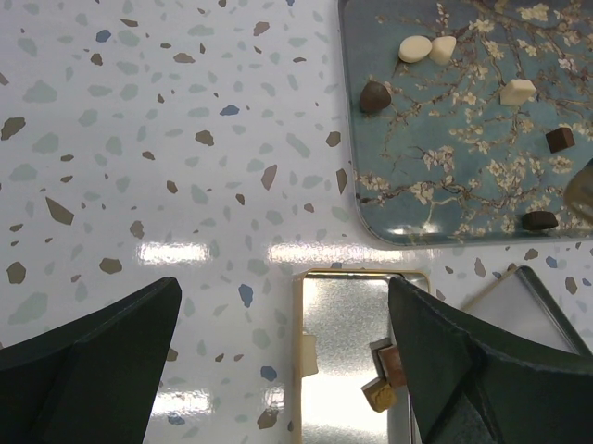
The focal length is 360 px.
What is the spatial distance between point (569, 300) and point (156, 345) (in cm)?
43.4

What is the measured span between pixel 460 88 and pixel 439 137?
68mm

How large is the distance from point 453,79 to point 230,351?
0.38 metres

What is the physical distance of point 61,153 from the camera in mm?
328

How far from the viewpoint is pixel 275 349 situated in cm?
33.0

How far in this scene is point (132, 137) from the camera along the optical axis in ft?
1.12

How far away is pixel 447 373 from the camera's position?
0.295ft

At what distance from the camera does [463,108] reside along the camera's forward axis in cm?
40.1

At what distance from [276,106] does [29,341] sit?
0.33 m

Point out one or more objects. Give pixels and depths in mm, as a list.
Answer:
- tray (446,166): 386 mm
- tin (357,314): 347 mm

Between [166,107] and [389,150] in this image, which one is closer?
[166,107]

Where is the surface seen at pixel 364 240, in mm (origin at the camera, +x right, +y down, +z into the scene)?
(62, 15, 362)

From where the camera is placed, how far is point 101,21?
355 mm

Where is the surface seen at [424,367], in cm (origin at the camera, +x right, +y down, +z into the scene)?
(3.6, 4.2, 10.6)

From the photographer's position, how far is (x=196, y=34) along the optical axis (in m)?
0.37

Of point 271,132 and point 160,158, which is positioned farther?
point 271,132

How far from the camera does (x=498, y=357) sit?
0.227ft
